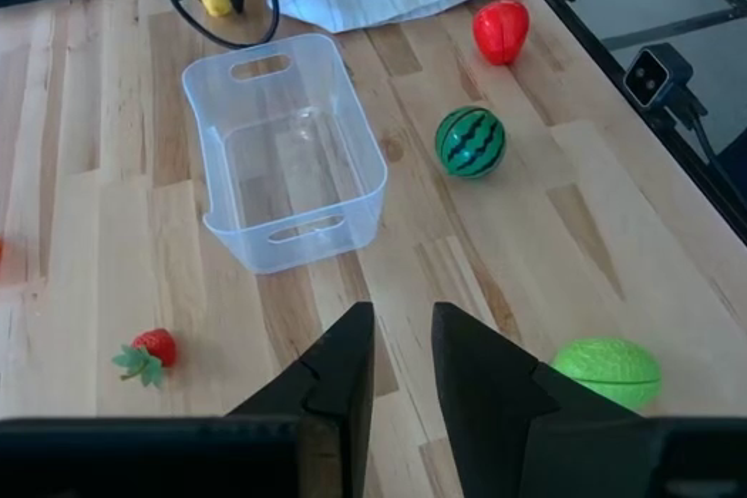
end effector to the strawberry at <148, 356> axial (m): 0.188
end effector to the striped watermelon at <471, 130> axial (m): 0.308
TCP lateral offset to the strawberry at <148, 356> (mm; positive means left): +170
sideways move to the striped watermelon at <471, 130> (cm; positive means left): -7.6
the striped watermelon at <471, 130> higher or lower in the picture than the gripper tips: higher
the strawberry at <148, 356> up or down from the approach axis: down
